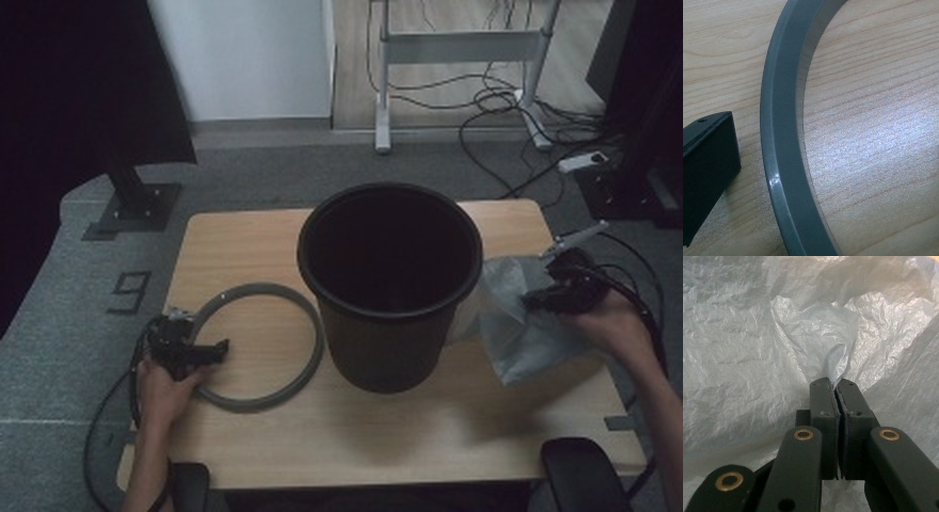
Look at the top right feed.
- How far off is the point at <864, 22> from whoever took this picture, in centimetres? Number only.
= 12.3
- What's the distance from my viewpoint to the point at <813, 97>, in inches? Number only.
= 4.3
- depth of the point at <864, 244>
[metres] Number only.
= 0.083
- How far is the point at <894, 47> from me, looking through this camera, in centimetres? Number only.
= 11.5
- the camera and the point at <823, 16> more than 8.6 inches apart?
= No.
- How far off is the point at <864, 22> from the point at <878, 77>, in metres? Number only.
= 0.036
